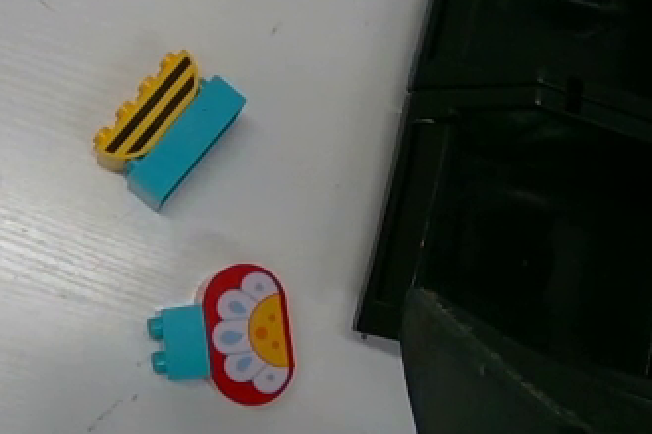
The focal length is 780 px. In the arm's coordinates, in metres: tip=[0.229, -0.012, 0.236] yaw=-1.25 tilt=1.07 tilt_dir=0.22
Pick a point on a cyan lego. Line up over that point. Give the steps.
Cyan lego: pixel (159, 173)
Spot straight below the gripper: (123, 334)
Offset right in the image ≈ 0.012 m
Offset up in the image ≈ 0.071 m
Image right, in the arm's axes = (cos(yaw), sin(yaw)) = (cos(-1.25), sin(-1.25)) = (0.315, -0.949)
Image up, in the arm's axes = (-sin(yaw), cos(yaw)) = (0.949, 0.315)
Move = offset right * image right + offset up * image up = 0.012 * (0.315, -0.949) + 0.071 * (0.949, 0.315) = (0.071, 0.011) m
Target = tip + move = (0.229, -0.012) + (0.071, 0.011) = (0.300, -0.001) m
Distance to move = sqrt(0.071^2 + 0.011^2) = 0.072 m
Already lined up (within 0.02 m)? 0.072 >= 0.02, so no
